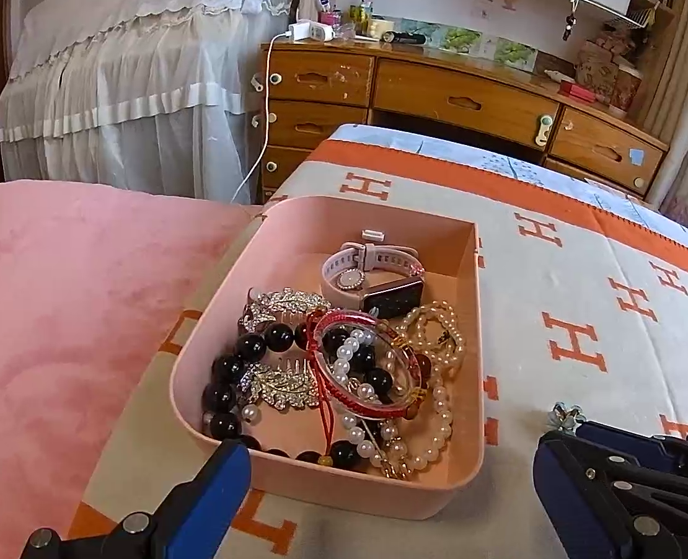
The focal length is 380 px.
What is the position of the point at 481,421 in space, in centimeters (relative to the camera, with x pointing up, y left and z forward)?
(-5.3, -5.2, 13.0)

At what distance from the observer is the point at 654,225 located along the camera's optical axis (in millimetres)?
413

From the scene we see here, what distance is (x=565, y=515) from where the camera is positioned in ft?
0.230

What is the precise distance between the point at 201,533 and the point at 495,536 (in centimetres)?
13.2

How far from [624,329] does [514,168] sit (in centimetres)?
29.3

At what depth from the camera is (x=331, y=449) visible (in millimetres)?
153

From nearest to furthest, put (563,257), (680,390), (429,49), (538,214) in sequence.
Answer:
(680,390) → (563,257) → (538,214) → (429,49)

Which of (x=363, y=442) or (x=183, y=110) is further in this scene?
(x=183, y=110)

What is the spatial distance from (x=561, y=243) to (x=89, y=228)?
0.676 m

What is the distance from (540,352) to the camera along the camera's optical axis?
21.9 cm

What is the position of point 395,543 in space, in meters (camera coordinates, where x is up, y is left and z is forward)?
(-0.111, -0.020, 0.133)

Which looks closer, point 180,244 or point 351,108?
point 180,244

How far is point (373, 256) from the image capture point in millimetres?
257

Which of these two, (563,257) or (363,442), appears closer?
(363,442)

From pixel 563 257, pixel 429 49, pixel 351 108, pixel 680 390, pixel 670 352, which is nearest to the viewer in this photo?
pixel 680 390

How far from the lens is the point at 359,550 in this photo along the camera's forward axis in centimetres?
13.0

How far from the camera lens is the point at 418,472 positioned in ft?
0.509

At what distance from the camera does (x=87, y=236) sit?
0.523m

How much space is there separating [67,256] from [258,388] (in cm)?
50.7

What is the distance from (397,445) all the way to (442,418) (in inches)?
1.37

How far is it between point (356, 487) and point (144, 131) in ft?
4.363

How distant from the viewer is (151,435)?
6.51 inches

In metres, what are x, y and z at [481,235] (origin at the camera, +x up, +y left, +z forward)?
(0.041, -0.118, 0.317)
